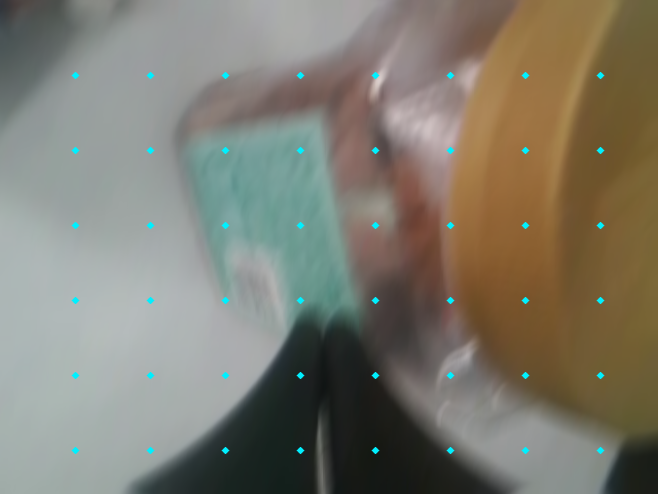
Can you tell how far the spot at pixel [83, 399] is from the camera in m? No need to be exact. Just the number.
0.19

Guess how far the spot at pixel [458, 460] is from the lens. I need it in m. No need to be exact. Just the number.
0.07

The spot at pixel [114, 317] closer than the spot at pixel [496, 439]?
Yes.

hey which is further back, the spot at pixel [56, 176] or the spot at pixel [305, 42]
spot at pixel [305, 42]

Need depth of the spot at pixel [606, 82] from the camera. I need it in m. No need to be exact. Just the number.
0.07

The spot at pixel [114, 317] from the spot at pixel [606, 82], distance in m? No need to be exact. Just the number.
0.18

